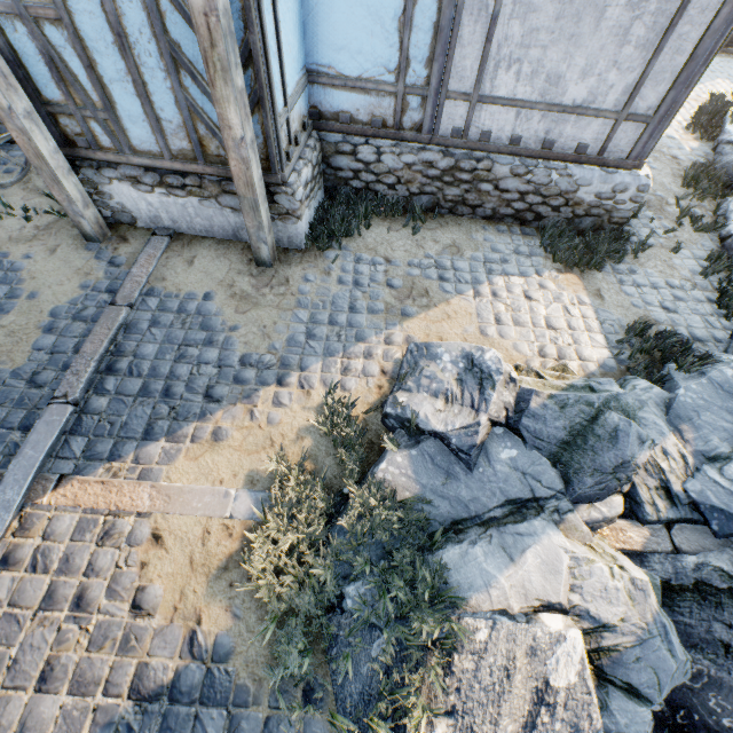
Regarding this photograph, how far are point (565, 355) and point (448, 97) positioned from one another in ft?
12.6

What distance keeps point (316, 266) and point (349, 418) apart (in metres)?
2.55

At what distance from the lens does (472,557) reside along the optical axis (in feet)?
10.4

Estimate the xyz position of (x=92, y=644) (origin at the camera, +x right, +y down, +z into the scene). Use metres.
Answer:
(-2.18, 2.21, 2.91)

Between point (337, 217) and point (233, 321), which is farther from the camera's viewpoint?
point (337, 217)

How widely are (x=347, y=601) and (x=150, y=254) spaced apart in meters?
5.17

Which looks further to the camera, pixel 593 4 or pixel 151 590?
pixel 593 4

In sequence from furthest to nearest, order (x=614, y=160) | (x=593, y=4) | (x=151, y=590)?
(x=614, y=160) → (x=593, y=4) → (x=151, y=590)

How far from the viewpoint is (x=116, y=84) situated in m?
4.13

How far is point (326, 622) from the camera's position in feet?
9.65

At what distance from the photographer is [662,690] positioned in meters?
2.74

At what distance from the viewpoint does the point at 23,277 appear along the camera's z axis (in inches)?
198

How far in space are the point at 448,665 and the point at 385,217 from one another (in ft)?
19.3

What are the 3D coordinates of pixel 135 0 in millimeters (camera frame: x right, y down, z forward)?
(-2203, -3493, 3498)

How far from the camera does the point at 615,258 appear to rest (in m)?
5.62

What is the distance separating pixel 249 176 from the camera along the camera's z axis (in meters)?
4.23

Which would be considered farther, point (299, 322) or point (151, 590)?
point (299, 322)

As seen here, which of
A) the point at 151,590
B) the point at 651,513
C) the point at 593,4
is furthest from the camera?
the point at 593,4

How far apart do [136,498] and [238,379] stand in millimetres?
1536

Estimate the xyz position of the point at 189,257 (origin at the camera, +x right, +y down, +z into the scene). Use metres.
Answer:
(-2.61, -1.61, 5.41)

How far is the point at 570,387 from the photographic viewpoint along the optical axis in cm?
388

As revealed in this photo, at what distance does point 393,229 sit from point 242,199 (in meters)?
2.48

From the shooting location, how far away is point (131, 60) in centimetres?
388
